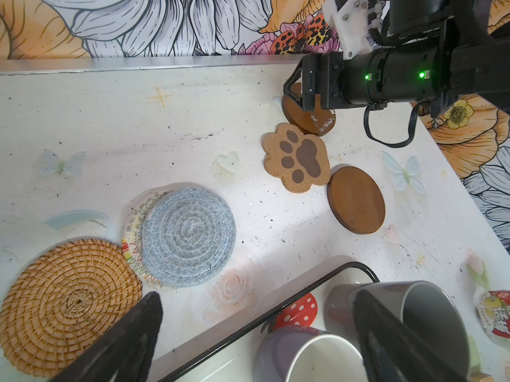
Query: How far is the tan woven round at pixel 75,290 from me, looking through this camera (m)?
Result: 0.21m
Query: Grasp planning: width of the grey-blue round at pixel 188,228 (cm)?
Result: 10cm
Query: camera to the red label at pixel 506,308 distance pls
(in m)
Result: 0.34m
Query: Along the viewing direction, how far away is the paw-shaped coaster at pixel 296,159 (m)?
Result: 0.36m
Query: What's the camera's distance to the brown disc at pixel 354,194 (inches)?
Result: 14in
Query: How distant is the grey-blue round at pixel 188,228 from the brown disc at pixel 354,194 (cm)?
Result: 27cm
